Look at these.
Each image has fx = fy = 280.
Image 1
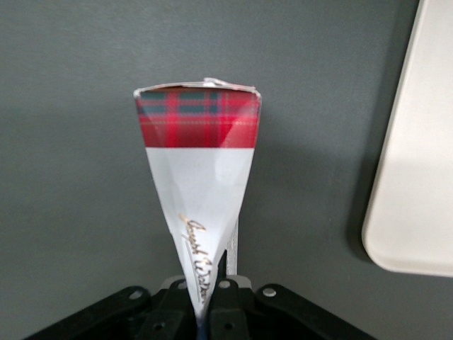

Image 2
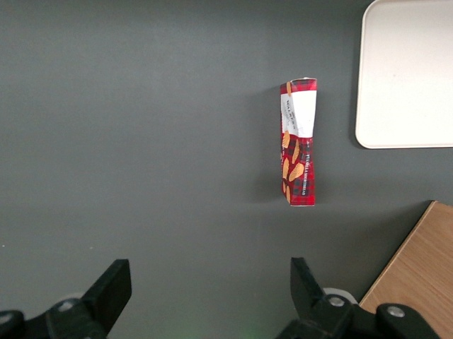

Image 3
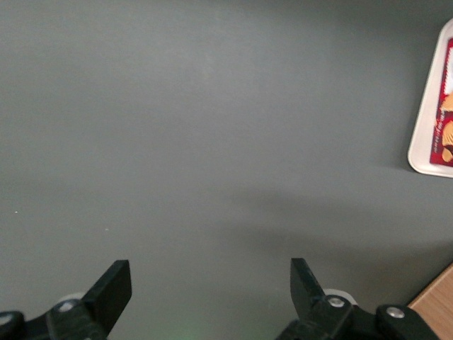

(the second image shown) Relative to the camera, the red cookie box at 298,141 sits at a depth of 456 millimetres.
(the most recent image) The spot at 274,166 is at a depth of 531 millimetres.
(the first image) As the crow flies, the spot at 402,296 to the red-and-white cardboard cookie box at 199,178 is 251 millimetres.
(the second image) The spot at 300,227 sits 585 millimetres from the camera.
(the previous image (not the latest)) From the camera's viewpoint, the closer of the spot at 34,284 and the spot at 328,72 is the spot at 328,72.
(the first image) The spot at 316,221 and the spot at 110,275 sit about 181 millimetres from each other.
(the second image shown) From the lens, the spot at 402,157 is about 542 millimetres away.
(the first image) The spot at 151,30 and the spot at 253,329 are 191 millimetres apart.
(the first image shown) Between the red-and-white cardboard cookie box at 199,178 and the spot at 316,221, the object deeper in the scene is the spot at 316,221.
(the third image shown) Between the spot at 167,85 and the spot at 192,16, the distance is 129 millimetres.
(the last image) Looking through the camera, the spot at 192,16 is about 492 millimetres away.
